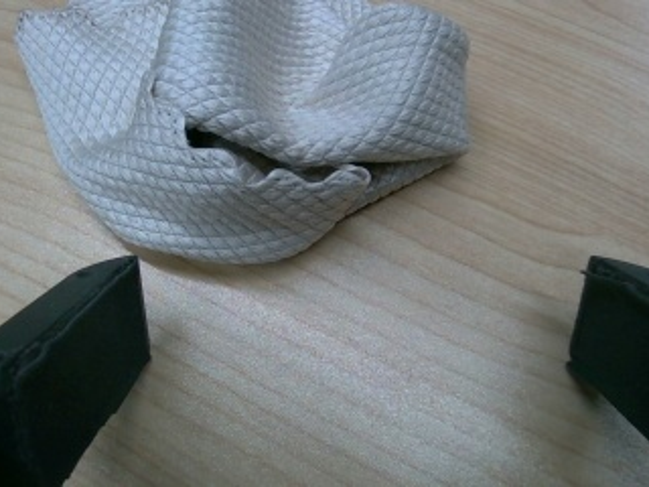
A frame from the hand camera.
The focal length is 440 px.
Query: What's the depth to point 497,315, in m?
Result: 0.102
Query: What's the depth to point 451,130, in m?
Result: 0.106
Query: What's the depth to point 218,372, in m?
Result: 0.095
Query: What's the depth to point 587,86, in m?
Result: 0.132
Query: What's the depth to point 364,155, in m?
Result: 0.096
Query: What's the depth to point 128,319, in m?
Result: 0.075
